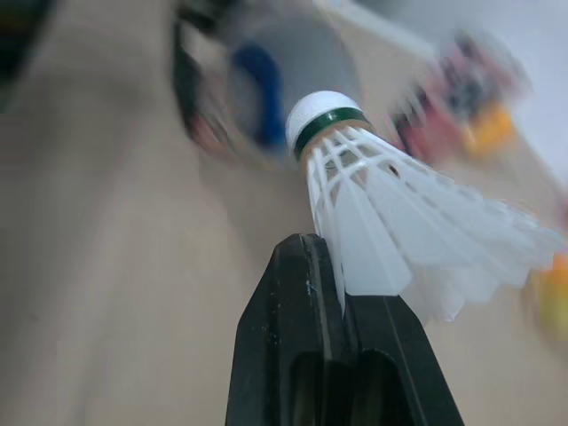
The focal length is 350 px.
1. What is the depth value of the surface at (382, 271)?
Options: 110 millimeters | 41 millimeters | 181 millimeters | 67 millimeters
67 millimeters
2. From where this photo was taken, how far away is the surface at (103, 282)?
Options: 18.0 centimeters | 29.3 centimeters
18.0 centimeters
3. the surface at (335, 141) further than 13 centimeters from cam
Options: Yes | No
No
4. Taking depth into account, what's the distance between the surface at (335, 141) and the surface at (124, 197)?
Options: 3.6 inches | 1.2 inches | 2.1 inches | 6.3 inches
6.3 inches
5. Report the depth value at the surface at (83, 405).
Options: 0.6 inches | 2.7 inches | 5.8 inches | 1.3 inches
5.8 inches
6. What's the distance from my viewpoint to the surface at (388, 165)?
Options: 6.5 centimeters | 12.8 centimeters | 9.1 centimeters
9.1 centimeters
